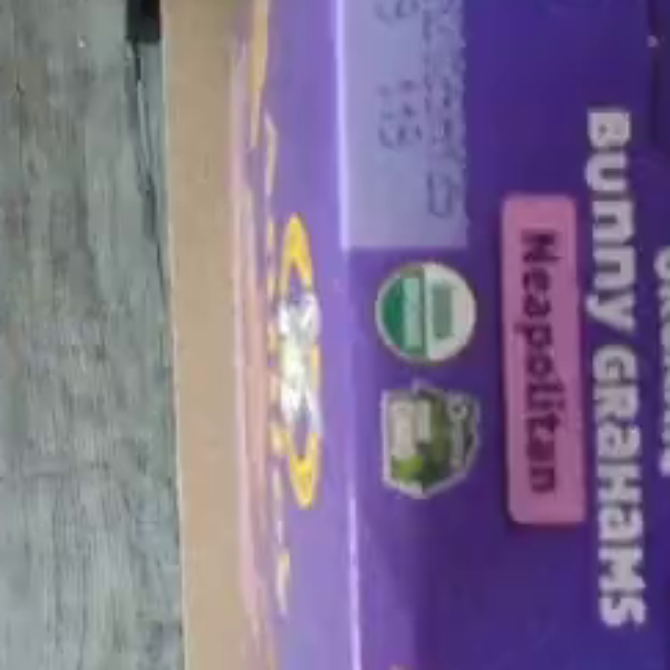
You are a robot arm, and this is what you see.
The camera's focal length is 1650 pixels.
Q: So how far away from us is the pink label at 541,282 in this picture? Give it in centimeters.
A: It's roughly 16.1 cm from the lens.
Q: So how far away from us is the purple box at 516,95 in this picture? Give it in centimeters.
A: It's roughly 16.2 cm from the lens.
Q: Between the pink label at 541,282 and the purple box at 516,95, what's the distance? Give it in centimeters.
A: Looks like 1.8 cm.
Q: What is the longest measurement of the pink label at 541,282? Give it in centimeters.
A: Best guess, 3.2 cm.
